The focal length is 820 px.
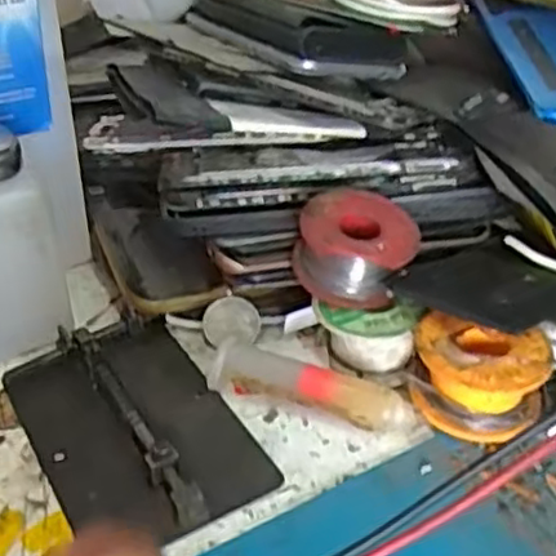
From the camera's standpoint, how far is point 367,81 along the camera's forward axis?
41.5 centimetres

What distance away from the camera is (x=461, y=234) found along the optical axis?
412 mm

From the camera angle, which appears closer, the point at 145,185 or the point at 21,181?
the point at 21,181

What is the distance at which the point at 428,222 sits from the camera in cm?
40.0

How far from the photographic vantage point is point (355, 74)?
1.353ft

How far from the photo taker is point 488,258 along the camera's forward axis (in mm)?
397

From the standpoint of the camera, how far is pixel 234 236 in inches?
15.18

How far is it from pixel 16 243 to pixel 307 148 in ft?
0.526

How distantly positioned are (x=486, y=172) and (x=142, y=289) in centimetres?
17.4

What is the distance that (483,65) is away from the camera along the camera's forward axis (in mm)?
452

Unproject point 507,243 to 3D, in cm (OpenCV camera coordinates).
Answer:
(11.0, -1.7, 40.1)

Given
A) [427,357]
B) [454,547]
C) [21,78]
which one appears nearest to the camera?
[454,547]

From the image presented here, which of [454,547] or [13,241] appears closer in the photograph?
[454,547]

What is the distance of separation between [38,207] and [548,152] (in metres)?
0.260

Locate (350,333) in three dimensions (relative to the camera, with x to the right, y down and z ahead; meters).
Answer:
(0.031, 0.024, 0.355)

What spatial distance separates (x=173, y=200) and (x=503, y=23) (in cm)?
19.3

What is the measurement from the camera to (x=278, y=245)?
1.266 feet

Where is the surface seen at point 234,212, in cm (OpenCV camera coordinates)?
(-2.1, -3.2, 39.1)

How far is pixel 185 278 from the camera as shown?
1.316 feet

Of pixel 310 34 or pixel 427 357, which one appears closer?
pixel 427 357

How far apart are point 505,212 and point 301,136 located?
111mm

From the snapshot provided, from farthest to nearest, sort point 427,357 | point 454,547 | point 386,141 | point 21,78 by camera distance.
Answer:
point 386,141 → point 21,78 → point 427,357 → point 454,547
